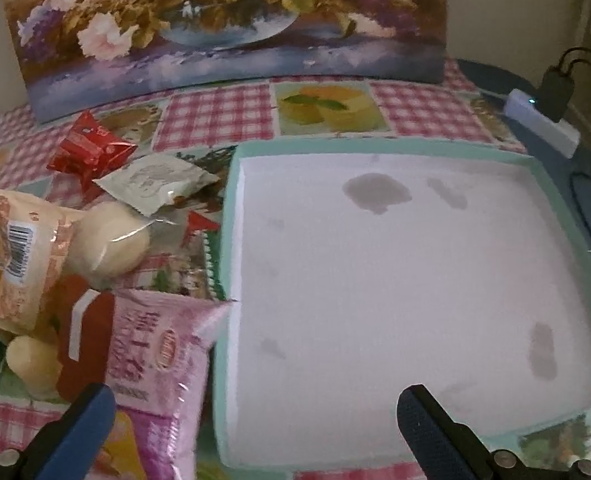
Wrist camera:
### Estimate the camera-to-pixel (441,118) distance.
About 14.0 in.

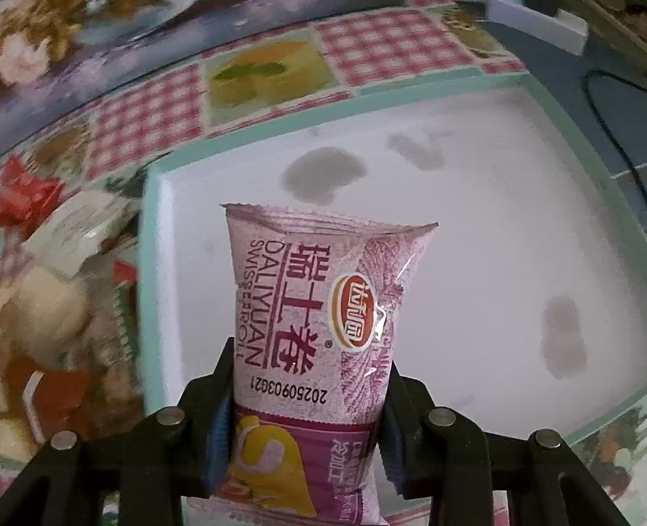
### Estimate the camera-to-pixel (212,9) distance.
About 11.7 in.

